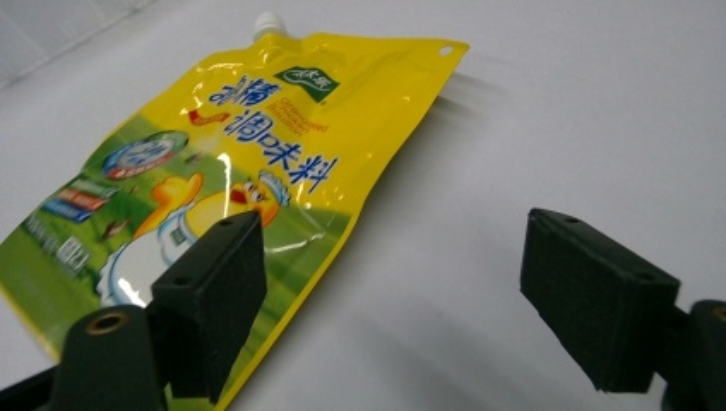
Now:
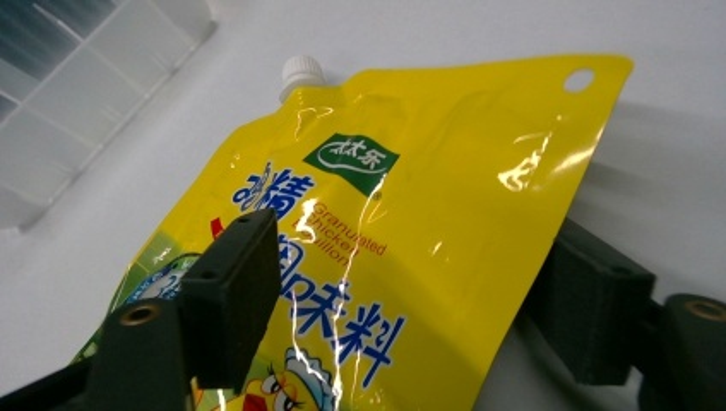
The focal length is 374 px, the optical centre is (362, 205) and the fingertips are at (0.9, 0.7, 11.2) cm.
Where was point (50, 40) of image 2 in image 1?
out of view
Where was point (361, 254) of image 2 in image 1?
[310, 131]
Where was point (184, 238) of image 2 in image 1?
[162, 121]
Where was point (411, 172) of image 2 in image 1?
[347, 92]
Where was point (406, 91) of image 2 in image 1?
[347, 49]
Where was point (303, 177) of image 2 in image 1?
[274, 84]
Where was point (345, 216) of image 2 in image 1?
[301, 109]
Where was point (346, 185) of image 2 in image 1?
[304, 93]
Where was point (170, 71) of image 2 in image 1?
[131, 9]
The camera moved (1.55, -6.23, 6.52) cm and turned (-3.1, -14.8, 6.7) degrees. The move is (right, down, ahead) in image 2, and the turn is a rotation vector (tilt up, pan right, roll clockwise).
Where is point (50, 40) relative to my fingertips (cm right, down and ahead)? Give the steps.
Same point in image 1: out of view, so can't triangulate
Depth ≈ 21.8 cm
Right of the camera ≈ -18.4 cm
Down from the camera ≈ -9.7 cm
Offset = (right, down, depth) − fingertips = (-18.4, -9.7, 21.8) − (0.9, 0.7, 11.2) = (-19.3, -10.4, 10.6) cm
Would the fingertips close on that exact spot? no
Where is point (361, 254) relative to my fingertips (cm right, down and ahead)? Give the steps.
Same point in image 1: (310, 131)
Lens distortion: small
Corrected for the turn = (310, 131) rotated by (3.1, 14.8, -6.7) degrees = (397, 111)
Disparity in y = 111 − 254 = -143 px
Pixels from centre = 111 − 205 = -94 px
Depth = (focal length × move down − pixels from centre × move ahead) ÷ disparity = (374 × (-6.23) − (-94) × 6.52) ÷ (-143) = (-2330.02 − (-612.88)) ÷ (-143) = -1717.14 ÷ (-143) = 12.0 cm
Right of the camera = (x − centre x) × depth ÷ focal length = (361 − 362) × 12.0 ÷ 374 = 0.0 cm
Down from the camera = (y − centre y) × depth ÷ focal length = (254 − 205) × 12.0 ÷ 374 = 1.6 cm
Offset = (right, down, depth) − fingertips = (0.0, 1.6, 12.0) − (0.9, 0.7, 11.2) = (-0.9, 0.9, 0.8) cm
Would the fingertips close on that exact spot? maybe
